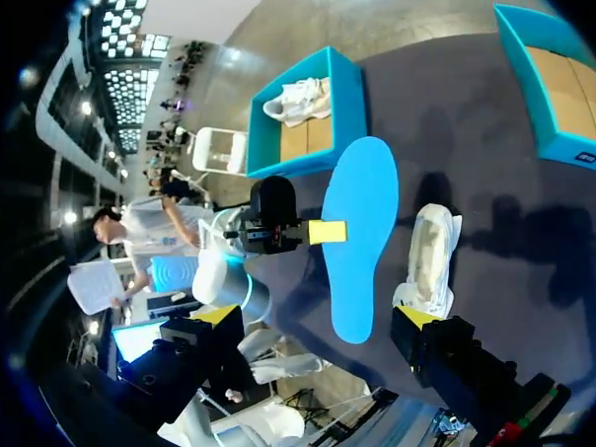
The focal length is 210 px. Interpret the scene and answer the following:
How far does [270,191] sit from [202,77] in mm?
6526

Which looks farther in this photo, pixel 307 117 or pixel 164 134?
pixel 164 134

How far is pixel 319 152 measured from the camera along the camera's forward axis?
1.358ft

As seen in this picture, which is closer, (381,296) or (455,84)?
(455,84)

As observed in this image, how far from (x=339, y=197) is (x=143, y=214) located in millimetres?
1393

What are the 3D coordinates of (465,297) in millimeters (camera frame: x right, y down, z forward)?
(342, 151, 305)

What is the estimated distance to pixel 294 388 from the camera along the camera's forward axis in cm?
217.6

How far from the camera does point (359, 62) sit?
0.457m

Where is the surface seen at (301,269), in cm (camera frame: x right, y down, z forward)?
(1.1, 15.6, 68.8)

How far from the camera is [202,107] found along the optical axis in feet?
13.723

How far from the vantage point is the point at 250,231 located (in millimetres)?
248

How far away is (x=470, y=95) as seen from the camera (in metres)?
0.258

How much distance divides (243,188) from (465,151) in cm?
265.0

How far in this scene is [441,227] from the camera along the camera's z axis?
275mm

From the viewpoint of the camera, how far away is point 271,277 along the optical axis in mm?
834

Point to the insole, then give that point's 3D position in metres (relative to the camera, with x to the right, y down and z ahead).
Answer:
(360,238), at (0.066, 0.015, 0.212)

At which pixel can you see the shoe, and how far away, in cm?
(430, 253), 28.9 cm

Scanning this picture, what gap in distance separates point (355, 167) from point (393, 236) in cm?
28.9

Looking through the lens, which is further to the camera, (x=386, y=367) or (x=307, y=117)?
(x=307, y=117)
